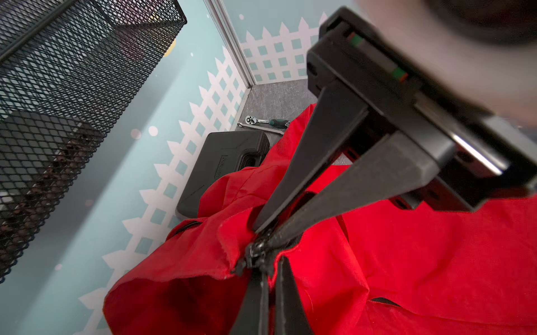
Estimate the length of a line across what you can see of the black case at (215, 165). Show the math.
Physical size: about 25.1 cm
Edge pixels: (183, 192), (257, 130)
Apparent size = sqrt((257 - 183)^2 + (192 - 130)^2) = 97 px
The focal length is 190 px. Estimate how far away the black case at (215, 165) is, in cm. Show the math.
Depth = focal length * physical size / apparent size = 190 * 25.1 / 97 = 49.2 cm
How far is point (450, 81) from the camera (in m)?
0.065
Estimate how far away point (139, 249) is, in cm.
40.0
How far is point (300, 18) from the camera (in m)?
0.540
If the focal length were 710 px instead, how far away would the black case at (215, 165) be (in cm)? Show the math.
Depth = focal length * physical size / apparent size = 710 * 25.1 / 97 = 183.7 cm
